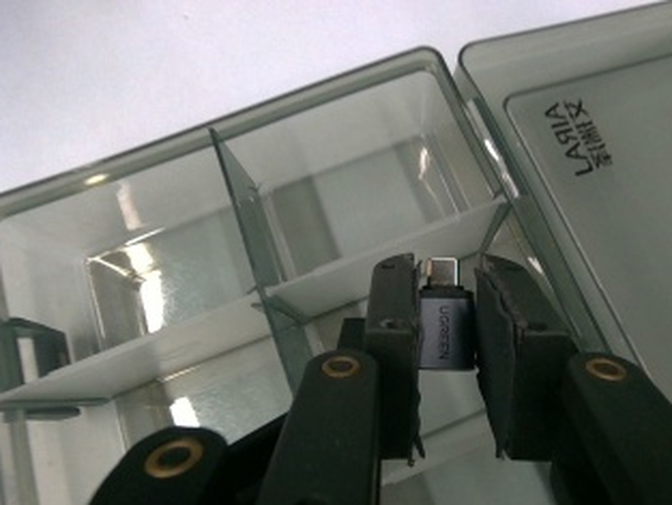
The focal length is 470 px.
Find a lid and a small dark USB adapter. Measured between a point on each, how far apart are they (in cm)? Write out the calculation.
Lid: at (666, 112), depth ≈ 16.1 cm
Small dark USB adapter: at (445, 299), depth ≈ 9.1 cm
Offset across the image ≈ 10.2 cm
Depth offset = 16.1 − 9.1 = 7.0 cm
Distance = √(offset across the image² + depth offset²) = √(10.2² + 7.0²) = 12.4 cm
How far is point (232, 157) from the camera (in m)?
0.130
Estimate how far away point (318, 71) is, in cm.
17.5
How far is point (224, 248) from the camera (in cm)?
15.5
